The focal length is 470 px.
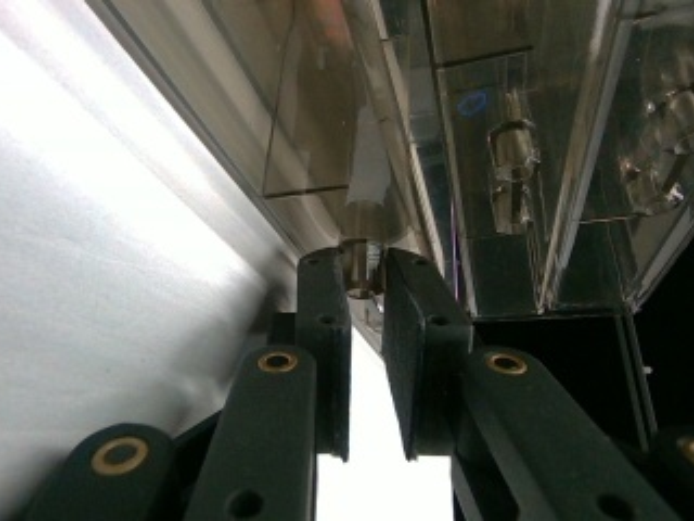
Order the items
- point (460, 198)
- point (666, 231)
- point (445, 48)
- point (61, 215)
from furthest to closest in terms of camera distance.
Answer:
point (666, 231) > point (460, 198) > point (445, 48) > point (61, 215)

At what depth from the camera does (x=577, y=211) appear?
139 millimetres

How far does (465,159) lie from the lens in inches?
3.92

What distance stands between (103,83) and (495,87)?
74 millimetres

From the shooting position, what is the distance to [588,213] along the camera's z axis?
0.139 metres

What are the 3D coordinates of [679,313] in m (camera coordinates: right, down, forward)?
(0.710, 0.114, 1.039)

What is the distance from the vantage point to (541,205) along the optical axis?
0.445 feet

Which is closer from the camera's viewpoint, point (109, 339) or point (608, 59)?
point (109, 339)

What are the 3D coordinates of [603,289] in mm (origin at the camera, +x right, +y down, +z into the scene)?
(100, 11, 188)

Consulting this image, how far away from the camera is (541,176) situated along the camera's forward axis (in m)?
0.123

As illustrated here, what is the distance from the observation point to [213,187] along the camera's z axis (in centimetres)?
7.5

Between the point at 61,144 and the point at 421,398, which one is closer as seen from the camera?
the point at 61,144

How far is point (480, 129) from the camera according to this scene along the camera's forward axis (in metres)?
0.099

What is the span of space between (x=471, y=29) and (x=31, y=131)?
0.225 ft

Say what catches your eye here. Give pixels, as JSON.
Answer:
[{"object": "lowest drawer", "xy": [339, 131]}]

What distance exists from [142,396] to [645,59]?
10.8cm

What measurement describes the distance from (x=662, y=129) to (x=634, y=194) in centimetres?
2.5

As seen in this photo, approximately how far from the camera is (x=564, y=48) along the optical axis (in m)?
0.090
